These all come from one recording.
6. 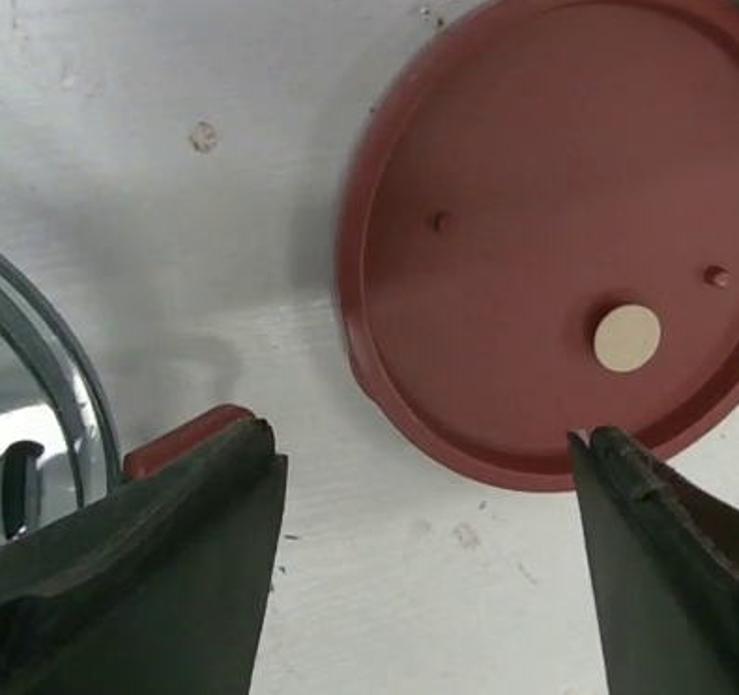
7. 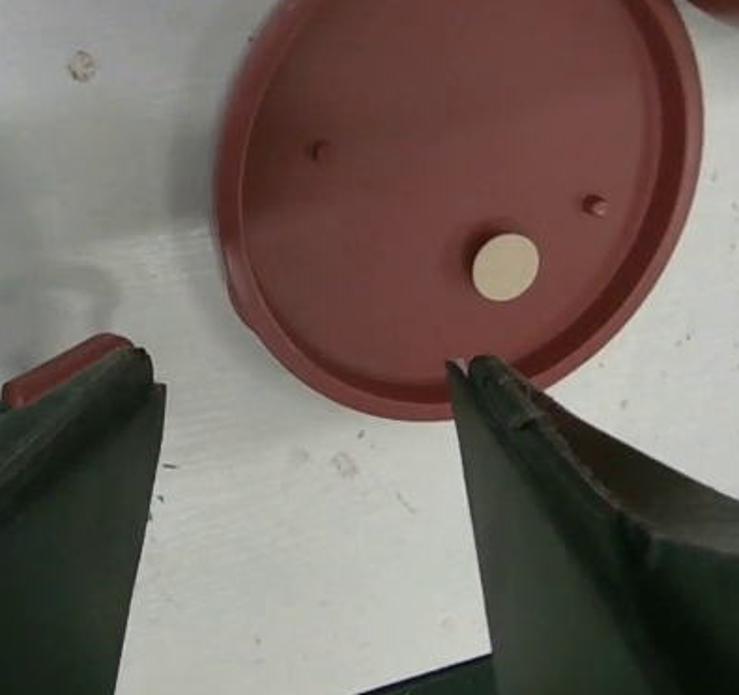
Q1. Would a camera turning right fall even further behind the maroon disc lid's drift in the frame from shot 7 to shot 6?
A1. no

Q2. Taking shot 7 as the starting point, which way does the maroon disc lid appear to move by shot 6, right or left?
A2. right

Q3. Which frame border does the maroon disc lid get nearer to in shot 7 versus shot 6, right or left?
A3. left

